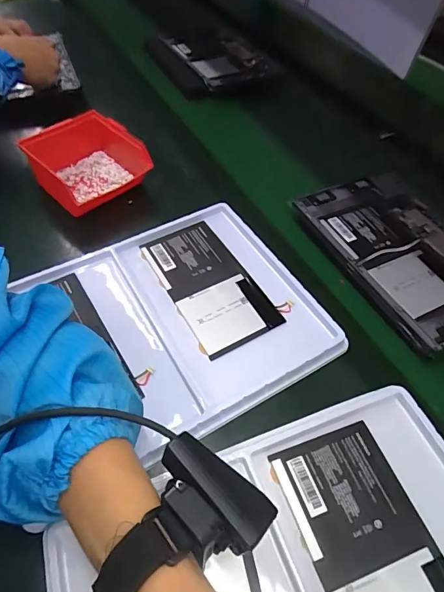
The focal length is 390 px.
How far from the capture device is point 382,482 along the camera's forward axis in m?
0.32

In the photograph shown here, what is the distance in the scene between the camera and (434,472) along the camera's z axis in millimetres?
325

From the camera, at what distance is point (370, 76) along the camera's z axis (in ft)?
2.56

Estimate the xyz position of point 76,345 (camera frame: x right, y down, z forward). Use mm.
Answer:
(-104, 35, 277)

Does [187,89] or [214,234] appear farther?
[187,89]

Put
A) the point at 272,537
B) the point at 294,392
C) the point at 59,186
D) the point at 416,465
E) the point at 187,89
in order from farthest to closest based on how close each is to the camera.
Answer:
the point at 187,89 → the point at 59,186 → the point at 294,392 → the point at 416,465 → the point at 272,537

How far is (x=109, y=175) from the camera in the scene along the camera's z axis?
55.5 centimetres

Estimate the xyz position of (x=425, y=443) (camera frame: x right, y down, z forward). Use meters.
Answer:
(0.172, 0.125, 0.339)

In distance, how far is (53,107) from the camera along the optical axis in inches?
25.52

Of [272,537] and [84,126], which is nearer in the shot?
[272,537]

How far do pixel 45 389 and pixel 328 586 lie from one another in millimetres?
239

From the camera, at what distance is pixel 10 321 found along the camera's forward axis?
26.3 cm

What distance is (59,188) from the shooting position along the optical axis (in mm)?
476

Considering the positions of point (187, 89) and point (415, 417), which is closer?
point (415, 417)

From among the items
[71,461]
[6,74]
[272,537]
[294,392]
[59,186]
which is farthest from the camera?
[6,74]

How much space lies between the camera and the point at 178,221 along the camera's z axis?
0.49 metres

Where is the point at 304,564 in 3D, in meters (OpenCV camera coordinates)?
(0.060, 0.194, 0.288)

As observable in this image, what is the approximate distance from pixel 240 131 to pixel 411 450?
0.72 meters

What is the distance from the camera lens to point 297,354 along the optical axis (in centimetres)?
38.4

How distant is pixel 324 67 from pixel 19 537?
849mm

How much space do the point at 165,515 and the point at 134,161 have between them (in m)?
0.46

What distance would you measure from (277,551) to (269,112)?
2.494 feet

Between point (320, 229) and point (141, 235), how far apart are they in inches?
8.91
